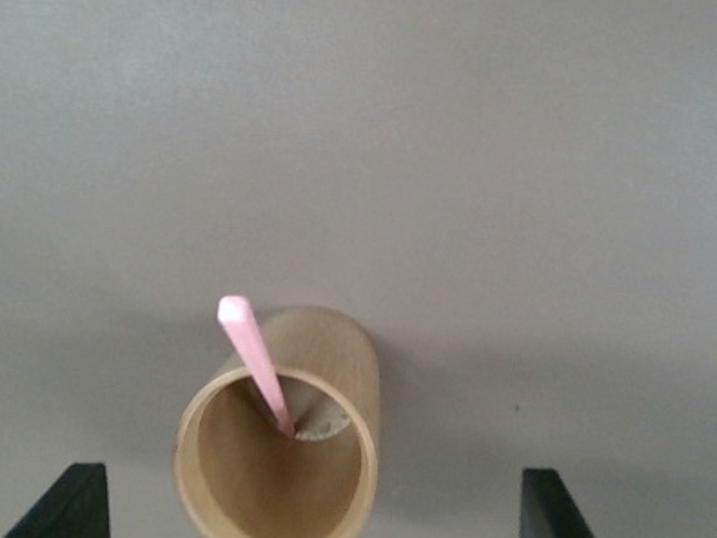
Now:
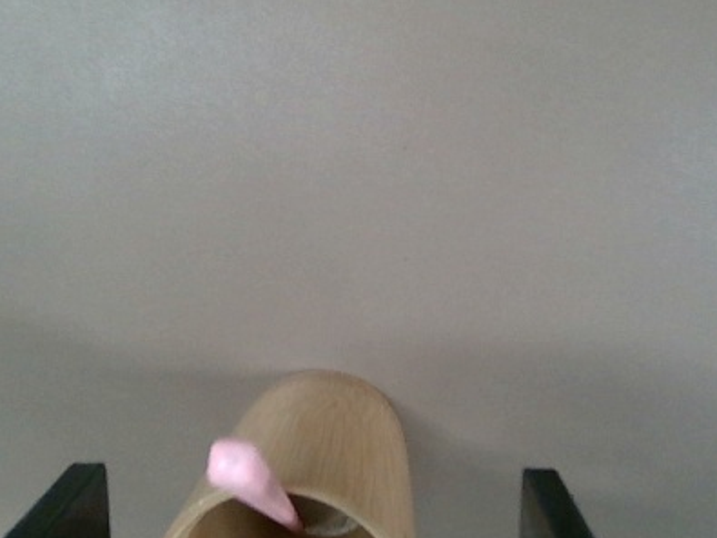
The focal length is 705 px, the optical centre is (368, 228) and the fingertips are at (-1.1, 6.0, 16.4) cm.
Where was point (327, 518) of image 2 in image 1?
[315, 425]
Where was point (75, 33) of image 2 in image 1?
[96, 31]
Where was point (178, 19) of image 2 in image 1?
[183, 17]
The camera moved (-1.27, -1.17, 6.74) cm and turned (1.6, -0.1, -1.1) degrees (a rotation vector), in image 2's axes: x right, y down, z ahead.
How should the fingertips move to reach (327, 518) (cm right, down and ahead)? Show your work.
Match in image 1: (315, 425)
Lens distortion: small
Corrected for the turn = (315, 425) rotated by (-1.6, 0.1, 1.1) degrees = (312, 445)
Shift in y = 445 − 518 = -73 px
Pixels from centre = 445 − 228 = 217 px
Depth = (focal length × move down − pixels from centre × move ahead) / shift = (705 × (-1.17) − 217 × 6.74) / (-73) = (-824.85 − 1462.58) / (-73) = -2287.43 / (-73) = 31.3 cm
Right of the camera = (x − centre x) × depth / focal length = (327 − 368) × 31.3 / 705 = -1.8 cm
Down from the camera = (y − centre y) × depth / focal length = (518 − 228) × 31.3 / 705 = 12.9 cm
Offset = (right, down, depth) − fingertips = (-1.8, 12.9, 31.3) − (-1.1, 6.0, 16.4) = (-0.7, 6.9, 14.9) cm
Would the fingertips close on that exact spot? no
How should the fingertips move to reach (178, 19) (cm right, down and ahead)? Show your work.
Match in image 1: (183, 17)
Lens distortion: small
Corrected for the turn = (183, 17) rotated by (-1.6, 0.1, 1.1) degrees = (190, 35)
Shift in y = 35 − 19 = 16 px
Pixels from centre = 35 − 228 = -193 px
Depth = (focal length × move down − pixels from centre × move ahead) / shift = (705 × (-1.17) − (-193) × 6.74) / 16 = (-824.85 − (-1300.82)) / 16 = 475.97 / 16 = 29.7 cm
Right of the camera = (x − centre x) × depth / focal length = (178 − 368) × 29.7 / 705 = -8.0 cm
Down from the camera = (y − centre y) × depth / focal length = (19 − 228) × 29.7 / 705 = -8.8 cm
Offset = (right, down, depth) − fingertips = (-8.0, -8.8, 29.7) − (-1.1, 6.0, 16.4) = (-6.9, -14.8, 13.3) cm
Would the fingertips close on that exact spot? no
